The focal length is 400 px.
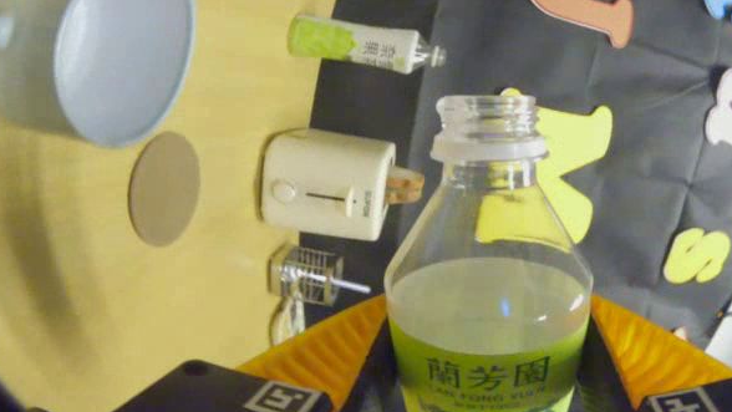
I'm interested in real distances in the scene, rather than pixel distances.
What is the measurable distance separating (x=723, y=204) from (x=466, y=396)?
1147 mm

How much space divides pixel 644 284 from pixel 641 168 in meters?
0.382

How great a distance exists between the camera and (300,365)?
0.105 m

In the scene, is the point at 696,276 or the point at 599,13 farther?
the point at 696,276

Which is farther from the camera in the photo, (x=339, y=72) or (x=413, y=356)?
(x=339, y=72)

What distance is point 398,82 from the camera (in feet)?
2.355

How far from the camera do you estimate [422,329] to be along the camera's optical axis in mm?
106

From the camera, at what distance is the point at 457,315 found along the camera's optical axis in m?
0.099

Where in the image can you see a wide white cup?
(116, 46)

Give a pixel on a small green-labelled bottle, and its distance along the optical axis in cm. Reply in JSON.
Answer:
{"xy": [361, 41], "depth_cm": 44.6}

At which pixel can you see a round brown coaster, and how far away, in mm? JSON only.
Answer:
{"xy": [164, 187], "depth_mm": 350}

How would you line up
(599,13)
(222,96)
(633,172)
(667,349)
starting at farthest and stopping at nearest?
(633,172) → (599,13) → (222,96) → (667,349)

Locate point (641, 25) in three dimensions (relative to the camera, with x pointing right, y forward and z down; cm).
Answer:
(59.0, 64.1, -45.0)

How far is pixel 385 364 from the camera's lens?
0.385 feet

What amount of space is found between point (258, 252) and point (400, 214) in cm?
33.6

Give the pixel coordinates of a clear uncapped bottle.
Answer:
(487, 276)

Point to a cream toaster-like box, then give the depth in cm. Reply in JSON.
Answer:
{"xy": [329, 182], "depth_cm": 50.5}

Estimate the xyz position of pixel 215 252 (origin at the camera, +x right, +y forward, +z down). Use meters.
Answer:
(-0.194, 0.481, 0.072)

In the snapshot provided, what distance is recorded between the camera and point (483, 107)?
0.096 metres

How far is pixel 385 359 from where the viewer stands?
11.8 centimetres

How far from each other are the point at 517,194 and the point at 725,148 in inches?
43.63

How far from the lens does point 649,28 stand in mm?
643
